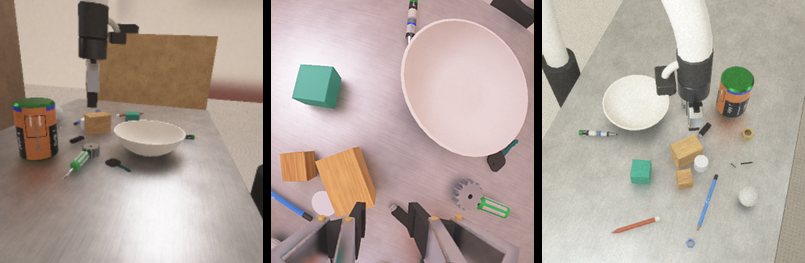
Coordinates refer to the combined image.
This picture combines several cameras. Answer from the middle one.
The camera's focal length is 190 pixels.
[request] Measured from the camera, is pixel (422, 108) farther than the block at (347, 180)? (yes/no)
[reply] yes
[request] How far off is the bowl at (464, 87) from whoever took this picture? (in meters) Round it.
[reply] 0.23 meters
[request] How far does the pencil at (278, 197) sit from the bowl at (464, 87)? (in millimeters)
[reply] 280 millimeters
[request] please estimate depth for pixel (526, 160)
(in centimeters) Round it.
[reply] 24 centimeters
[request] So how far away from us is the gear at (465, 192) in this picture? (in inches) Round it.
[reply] 8 inches
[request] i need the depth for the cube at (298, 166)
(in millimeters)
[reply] 176 millimeters
